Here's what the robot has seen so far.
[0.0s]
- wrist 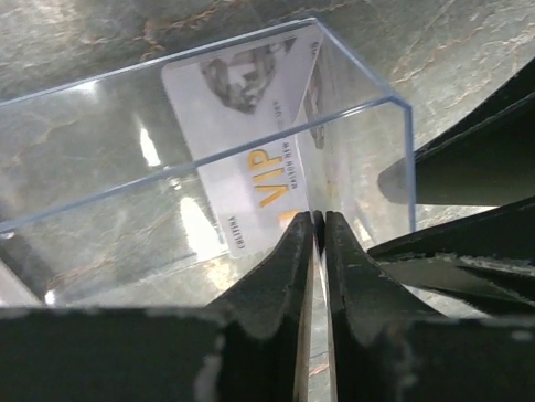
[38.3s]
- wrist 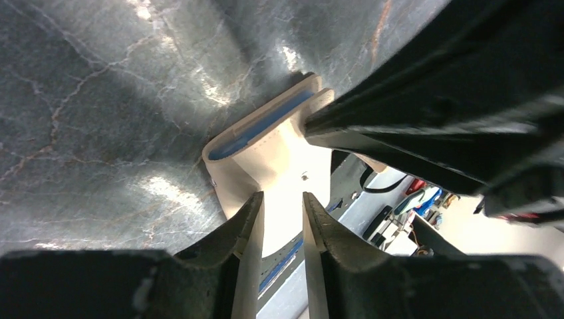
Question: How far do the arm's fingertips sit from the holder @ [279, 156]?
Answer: 21 millimeters.

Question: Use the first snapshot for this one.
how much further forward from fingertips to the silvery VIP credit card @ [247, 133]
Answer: 32 millimeters.

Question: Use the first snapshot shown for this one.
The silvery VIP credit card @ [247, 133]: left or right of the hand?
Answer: Left.

